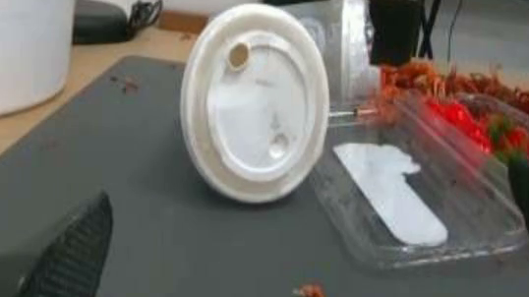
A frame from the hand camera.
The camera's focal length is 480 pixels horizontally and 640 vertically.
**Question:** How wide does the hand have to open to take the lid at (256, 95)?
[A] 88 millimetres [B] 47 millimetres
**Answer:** [A]

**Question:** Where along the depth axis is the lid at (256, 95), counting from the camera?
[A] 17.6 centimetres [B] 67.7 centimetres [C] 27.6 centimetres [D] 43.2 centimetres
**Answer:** [C]

